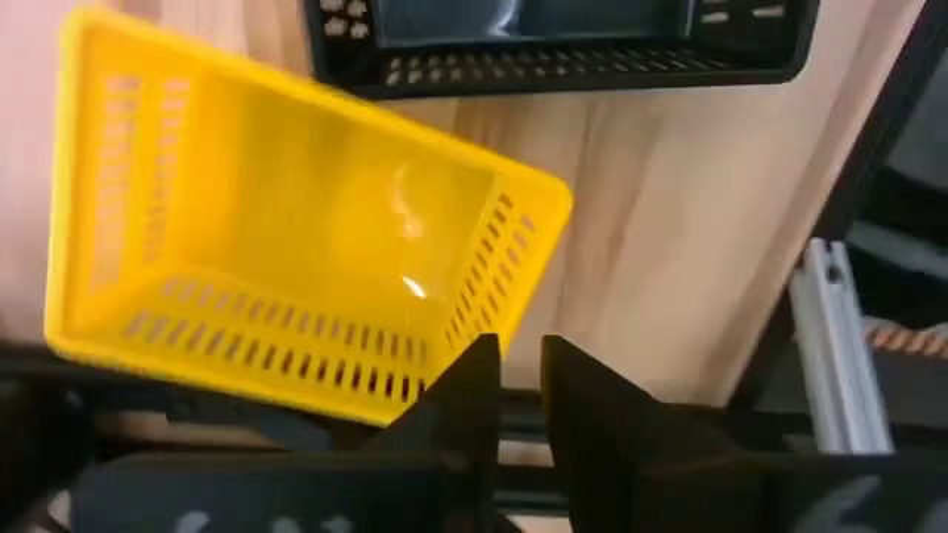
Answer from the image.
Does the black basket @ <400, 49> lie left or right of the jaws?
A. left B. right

A

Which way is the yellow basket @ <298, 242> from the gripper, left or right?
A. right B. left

B

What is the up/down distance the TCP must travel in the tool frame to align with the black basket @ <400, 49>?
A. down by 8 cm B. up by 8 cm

B

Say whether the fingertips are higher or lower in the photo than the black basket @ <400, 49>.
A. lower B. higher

A

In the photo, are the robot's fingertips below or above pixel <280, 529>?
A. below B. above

B

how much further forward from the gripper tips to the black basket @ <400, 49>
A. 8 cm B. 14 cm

B

